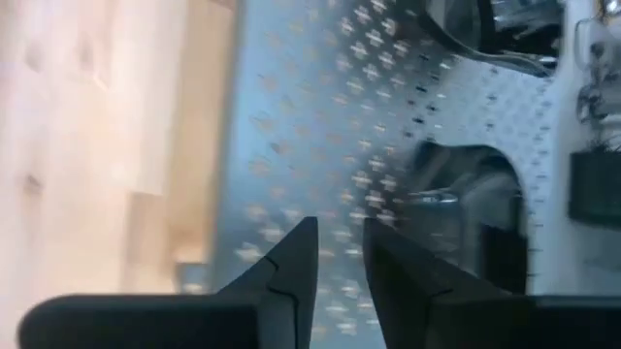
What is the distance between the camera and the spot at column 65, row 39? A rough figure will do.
20 cm

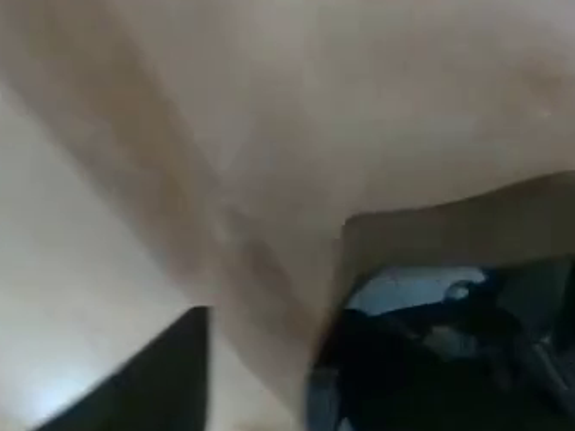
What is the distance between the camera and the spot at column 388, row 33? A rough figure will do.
9 cm

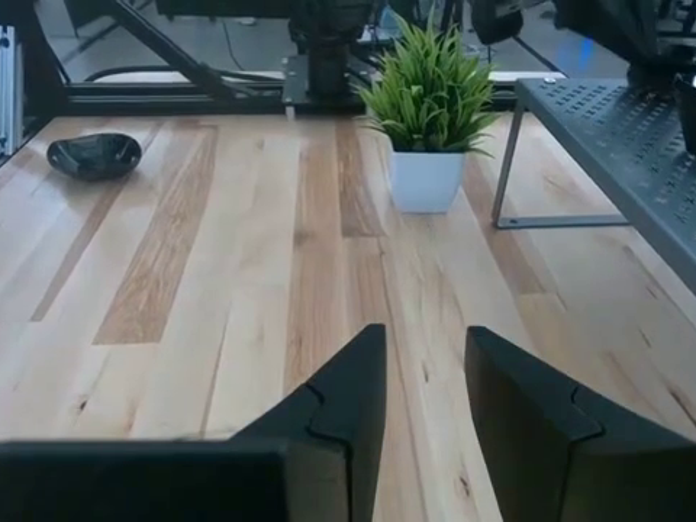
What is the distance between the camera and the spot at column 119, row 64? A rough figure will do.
73 cm

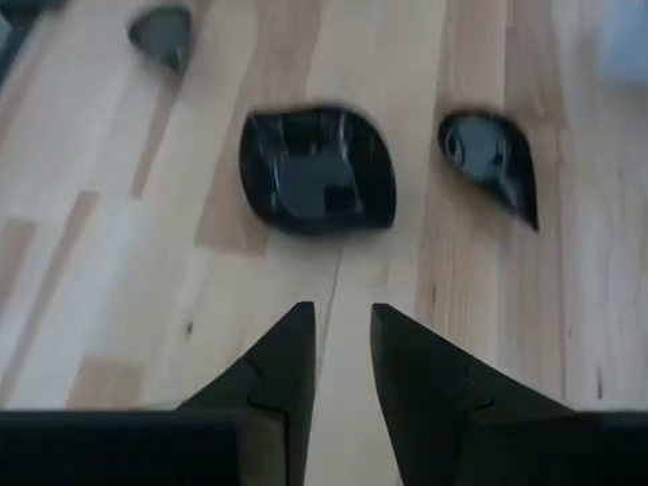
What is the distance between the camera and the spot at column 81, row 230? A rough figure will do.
27 cm

